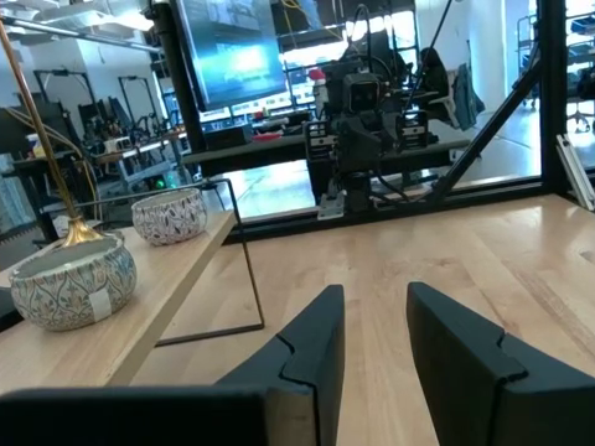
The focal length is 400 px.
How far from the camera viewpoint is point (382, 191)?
0.84 metres

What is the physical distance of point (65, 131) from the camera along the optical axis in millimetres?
4611

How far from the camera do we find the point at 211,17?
1.12 metres

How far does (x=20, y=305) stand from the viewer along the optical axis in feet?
0.73

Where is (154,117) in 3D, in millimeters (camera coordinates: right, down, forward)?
(-1841, -1374, 5397)

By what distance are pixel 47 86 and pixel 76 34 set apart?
0.70 metres

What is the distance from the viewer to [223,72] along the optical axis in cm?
115.3

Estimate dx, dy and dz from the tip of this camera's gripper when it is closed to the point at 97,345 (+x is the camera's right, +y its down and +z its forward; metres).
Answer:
(-0.120, 0.041, 0.101)

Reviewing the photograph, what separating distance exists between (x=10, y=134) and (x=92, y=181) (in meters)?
0.82

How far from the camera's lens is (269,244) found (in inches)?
29.42

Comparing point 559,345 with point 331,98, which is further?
point 331,98

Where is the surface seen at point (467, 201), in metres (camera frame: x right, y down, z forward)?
(0.320, -0.041, 0.725)

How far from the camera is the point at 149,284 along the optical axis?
275 millimetres

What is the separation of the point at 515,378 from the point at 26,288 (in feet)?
0.78

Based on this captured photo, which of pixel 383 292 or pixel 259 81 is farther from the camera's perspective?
pixel 259 81

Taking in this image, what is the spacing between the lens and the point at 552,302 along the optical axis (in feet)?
1.29

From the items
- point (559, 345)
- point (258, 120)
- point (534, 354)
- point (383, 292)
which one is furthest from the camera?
point (258, 120)

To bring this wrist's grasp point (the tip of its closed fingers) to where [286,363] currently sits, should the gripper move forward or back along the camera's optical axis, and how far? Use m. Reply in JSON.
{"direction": "back", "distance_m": 0.044}

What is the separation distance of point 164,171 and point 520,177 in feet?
17.28

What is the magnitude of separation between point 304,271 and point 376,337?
0.688 feet

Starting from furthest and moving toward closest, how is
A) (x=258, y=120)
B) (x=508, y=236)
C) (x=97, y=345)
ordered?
(x=258, y=120)
(x=508, y=236)
(x=97, y=345)

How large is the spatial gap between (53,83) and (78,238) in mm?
5133

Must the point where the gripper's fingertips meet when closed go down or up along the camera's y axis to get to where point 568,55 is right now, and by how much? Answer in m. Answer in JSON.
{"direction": "up", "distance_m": 0.300}

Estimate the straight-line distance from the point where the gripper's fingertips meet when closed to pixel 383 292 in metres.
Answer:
0.40

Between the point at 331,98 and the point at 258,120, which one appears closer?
the point at 331,98

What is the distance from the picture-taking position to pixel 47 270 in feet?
0.81

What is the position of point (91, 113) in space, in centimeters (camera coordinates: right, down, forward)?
(-237.8, -127.1, 487.8)
